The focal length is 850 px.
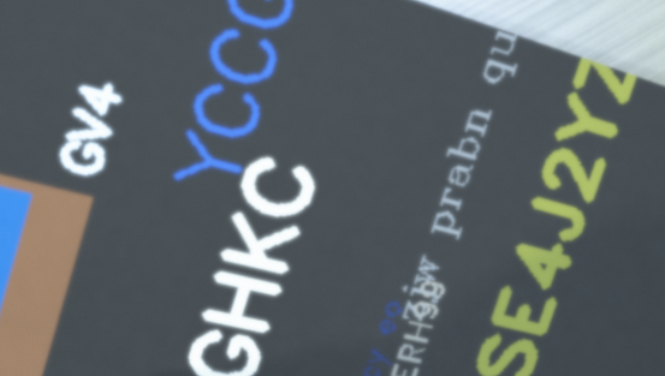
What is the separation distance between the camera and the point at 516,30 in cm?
14.1

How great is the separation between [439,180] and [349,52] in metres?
0.025

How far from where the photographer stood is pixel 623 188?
0.142m

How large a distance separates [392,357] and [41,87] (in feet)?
0.224

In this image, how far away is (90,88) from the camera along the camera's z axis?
0.383 feet

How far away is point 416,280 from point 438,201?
0.52 inches

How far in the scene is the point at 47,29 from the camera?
11.4 cm

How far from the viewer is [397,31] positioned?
12.6 centimetres

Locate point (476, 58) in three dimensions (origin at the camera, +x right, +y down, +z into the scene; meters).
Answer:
(0.022, -0.020, 0.130)

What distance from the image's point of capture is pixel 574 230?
14.2 centimetres

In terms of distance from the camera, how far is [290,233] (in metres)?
0.129

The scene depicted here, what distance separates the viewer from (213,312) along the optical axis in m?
0.129

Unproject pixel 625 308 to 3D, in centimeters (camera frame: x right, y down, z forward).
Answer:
(5.0, 2.1, 14.8)
